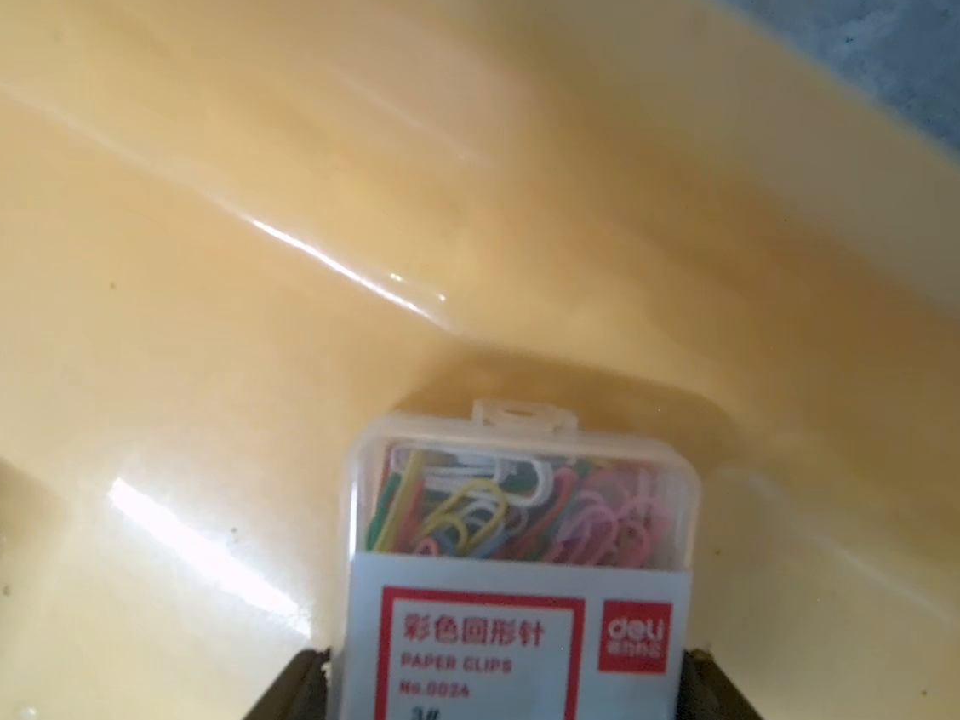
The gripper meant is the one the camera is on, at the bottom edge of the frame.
[INFO] left-right and up-down from the gripper's centerline to the clip box at pixel (521, 528): 0.004m right and 0.029m up.
[INFO] the tray at pixel (189, 209) offset from the gripper tips along pointing direction: 0.033m.
[INFO] alignment offset from the tool axis to the tray at pixel (189, 209): 0.051m left and 0.066m up.
